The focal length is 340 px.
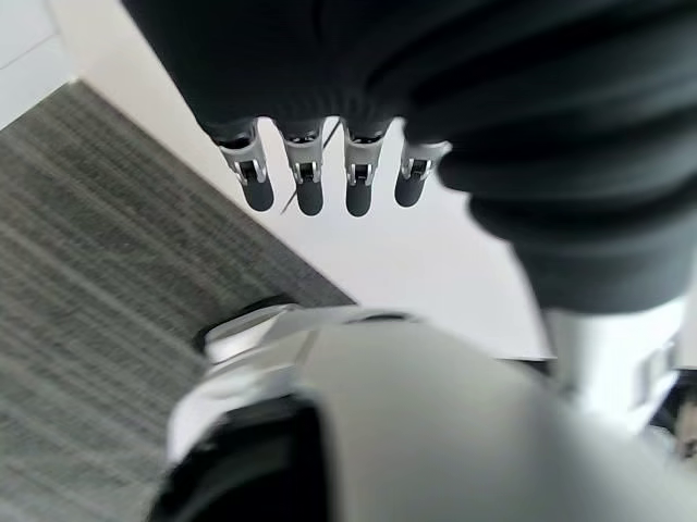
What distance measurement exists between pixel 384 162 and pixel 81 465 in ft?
2.05

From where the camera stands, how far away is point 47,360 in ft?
1.68

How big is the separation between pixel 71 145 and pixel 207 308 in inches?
13.53

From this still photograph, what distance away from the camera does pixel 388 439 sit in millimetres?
75

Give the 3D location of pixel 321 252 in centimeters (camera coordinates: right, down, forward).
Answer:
(-6.4, -5.1, 62.1)

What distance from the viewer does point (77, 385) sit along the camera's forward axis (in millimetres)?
523

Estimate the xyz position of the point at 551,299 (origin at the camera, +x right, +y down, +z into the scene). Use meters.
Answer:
(0.041, 0.004, 0.071)

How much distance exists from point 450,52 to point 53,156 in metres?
0.73

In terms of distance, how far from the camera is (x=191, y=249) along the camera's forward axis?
607mm

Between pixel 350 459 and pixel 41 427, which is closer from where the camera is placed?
pixel 350 459

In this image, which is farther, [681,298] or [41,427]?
[41,427]

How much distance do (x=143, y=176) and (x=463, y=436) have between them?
2.253 feet

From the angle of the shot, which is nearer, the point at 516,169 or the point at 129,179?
the point at 516,169

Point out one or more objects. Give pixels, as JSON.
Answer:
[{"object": "floor", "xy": [77, 216]}]

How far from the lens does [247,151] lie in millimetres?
125

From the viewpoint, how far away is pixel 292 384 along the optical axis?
95 millimetres

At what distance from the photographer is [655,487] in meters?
0.07

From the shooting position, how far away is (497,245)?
34.9 cm
